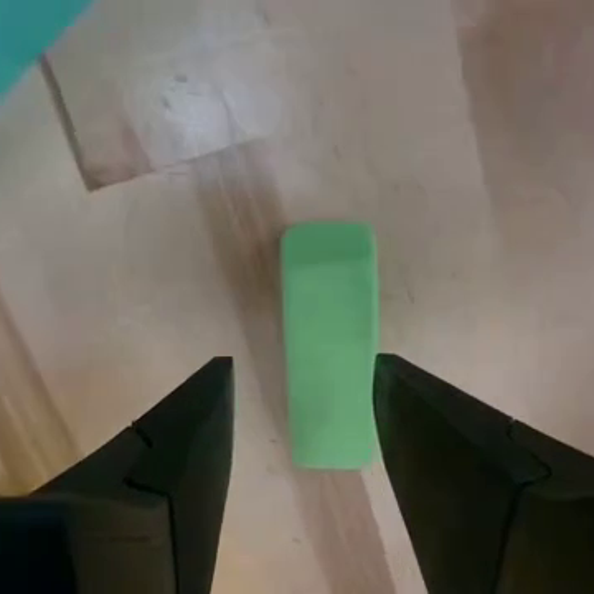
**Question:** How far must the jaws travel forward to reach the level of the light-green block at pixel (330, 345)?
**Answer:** ~0.016 meters

